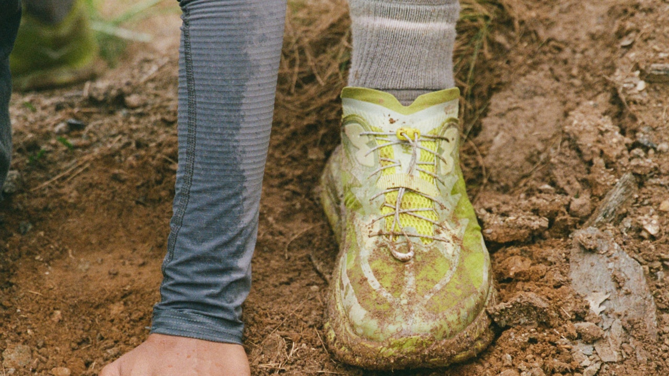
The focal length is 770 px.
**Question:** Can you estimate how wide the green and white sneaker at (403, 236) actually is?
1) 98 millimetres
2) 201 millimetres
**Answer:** 1

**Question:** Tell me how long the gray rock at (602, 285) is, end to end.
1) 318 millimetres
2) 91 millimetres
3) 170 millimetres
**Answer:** 2

